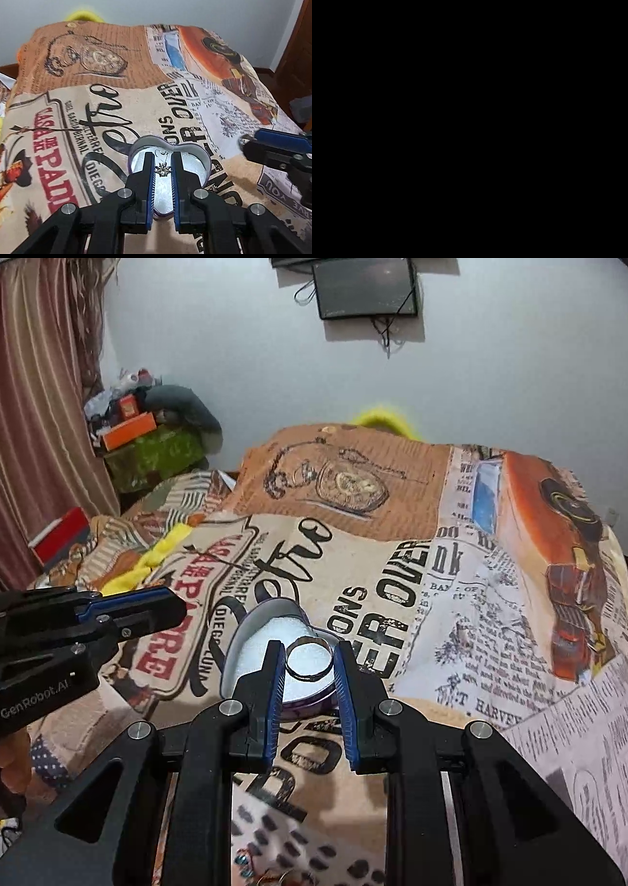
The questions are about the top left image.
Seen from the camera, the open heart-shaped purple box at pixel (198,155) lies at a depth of 23 centimeters.
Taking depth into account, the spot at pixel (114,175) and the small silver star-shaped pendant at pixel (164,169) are 6 centimeters apart.
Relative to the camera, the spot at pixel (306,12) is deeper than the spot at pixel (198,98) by 78 centimeters.
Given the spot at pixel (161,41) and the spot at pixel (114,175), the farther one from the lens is the spot at pixel (161,41).
